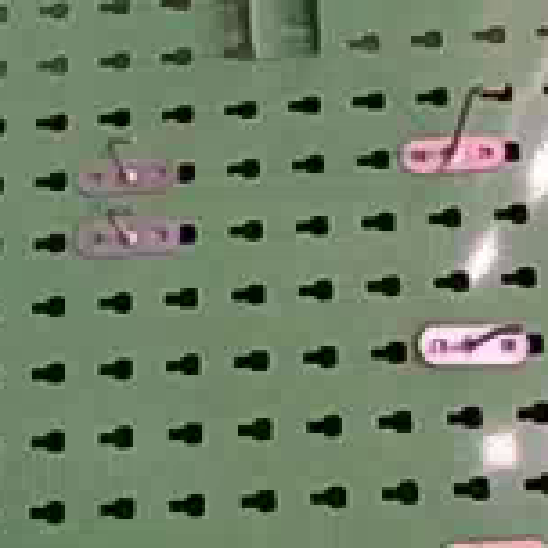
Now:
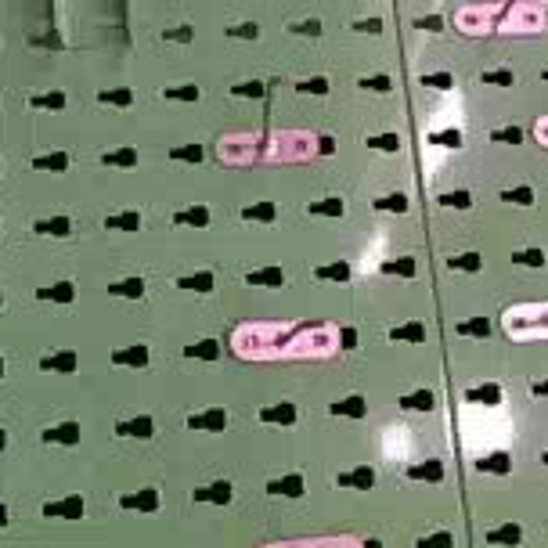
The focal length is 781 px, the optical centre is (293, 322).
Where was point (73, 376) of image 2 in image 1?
[266, 375]
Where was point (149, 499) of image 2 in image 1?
[338, 496]
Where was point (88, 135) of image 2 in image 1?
[279, 143]
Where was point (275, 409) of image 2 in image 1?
[462, 412]
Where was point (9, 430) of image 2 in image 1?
[206, 425]
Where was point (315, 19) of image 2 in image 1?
[499, 26]
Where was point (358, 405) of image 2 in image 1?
[546, 411]
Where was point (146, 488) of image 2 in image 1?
[335, 485]
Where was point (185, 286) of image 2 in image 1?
[373, 290]
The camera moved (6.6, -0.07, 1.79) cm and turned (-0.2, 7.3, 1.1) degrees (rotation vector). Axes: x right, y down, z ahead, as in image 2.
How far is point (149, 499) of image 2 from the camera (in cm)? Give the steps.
Same point in image 1: (338, 496)
Lens distortion: small
Corrected for the turn = (338, 496) rotated by (0.2, -7.3, -1.1) degrees = (242, 493)
Parallax in x = 242 − 149 = 93 px
Pixels from centre = 242 − 293 = -51 px
Depth = (focal length × move right − pixels from centre × move ahead) / parallax = (781 × 6.6 − (-51) × 1.79) / 93 = (5154.6 − (-91.29)) / 93 = 5245.89 / 93 = 56.4 cm
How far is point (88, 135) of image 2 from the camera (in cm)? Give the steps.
Same point in image 1: (279, 143)
Lens distortion: small
Corrected for the turn = (279, 143) rotated by (0.2, -7.3, -1.1) degrees = (175, 139)
Parallax in x = 175 − 88 = 87 px
Pixels from centre = 175 − 293 = -118 px
Depth = (focal length × move right − pixels from centre × move ahead) / parallax = (781 × 6.6 − (-118) × 1.79) / 87 = (5154.6 − (-211.22)) / 87 = 5365.82 / 87 = 61.7 cm
